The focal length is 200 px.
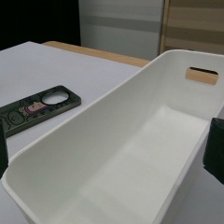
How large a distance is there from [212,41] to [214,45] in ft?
0.087

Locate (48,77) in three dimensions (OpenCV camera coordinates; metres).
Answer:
(-0.149, -0.079, 0.458)

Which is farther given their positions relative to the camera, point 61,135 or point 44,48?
point 44,48

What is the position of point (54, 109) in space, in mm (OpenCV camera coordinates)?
(-96, -4, 328)

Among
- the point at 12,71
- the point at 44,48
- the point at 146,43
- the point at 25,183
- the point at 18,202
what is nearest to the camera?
the point at 18,202

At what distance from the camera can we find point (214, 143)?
0.090m

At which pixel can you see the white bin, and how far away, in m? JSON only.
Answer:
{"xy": [150, 140], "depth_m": 0.279}

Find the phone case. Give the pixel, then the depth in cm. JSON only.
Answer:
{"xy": [31, 109], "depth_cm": 32.9}

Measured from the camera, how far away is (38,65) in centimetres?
53.2

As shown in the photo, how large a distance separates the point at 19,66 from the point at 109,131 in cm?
41.2

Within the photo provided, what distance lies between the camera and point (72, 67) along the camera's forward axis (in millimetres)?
505

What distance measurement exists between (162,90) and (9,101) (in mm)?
282

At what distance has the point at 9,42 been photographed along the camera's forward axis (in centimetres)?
116.7

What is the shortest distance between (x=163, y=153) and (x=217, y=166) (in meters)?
0.174

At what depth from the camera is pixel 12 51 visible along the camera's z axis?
0.638m

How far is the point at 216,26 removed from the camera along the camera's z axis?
4.291 ft

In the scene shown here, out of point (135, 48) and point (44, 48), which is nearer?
point (44, 48)

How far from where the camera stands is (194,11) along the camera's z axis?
4.373ft

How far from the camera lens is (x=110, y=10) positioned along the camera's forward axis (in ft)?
5.316
